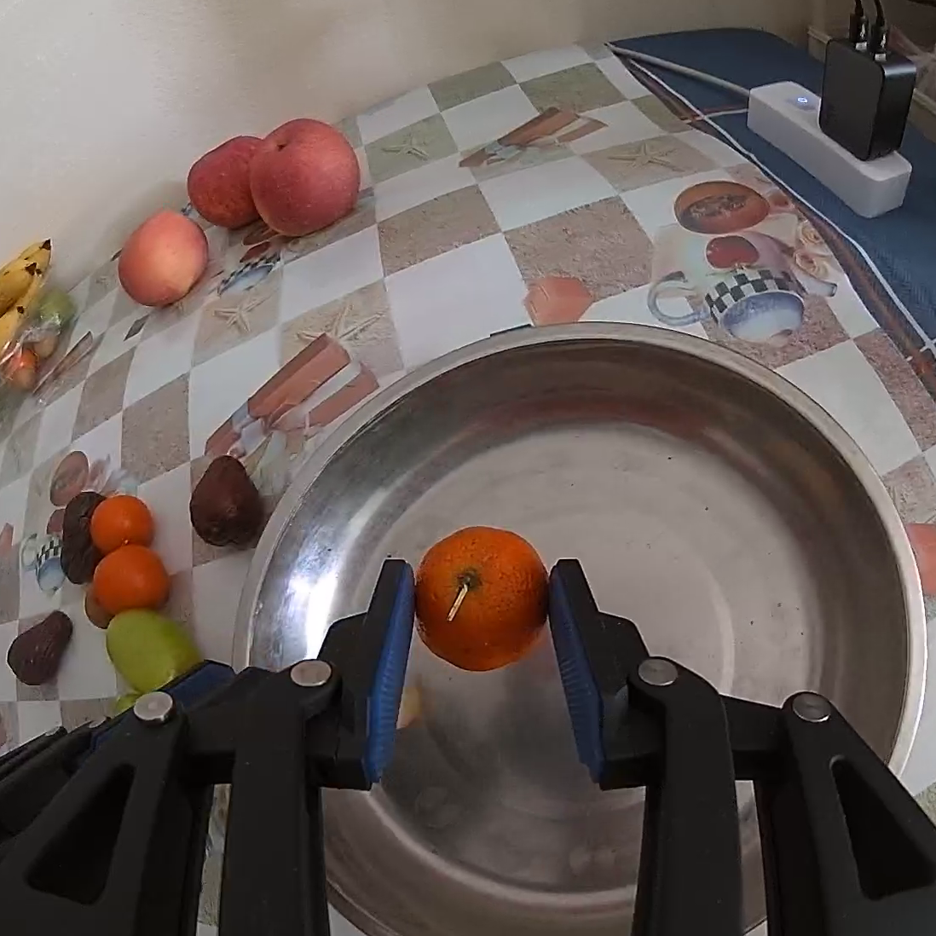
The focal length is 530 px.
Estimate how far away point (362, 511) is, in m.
0.21
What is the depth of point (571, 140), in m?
0.31
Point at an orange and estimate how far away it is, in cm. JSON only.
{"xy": [482, 597], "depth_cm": 12.2}
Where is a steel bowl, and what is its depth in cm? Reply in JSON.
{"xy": [733, 537], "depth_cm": 17.4}
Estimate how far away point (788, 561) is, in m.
0.16
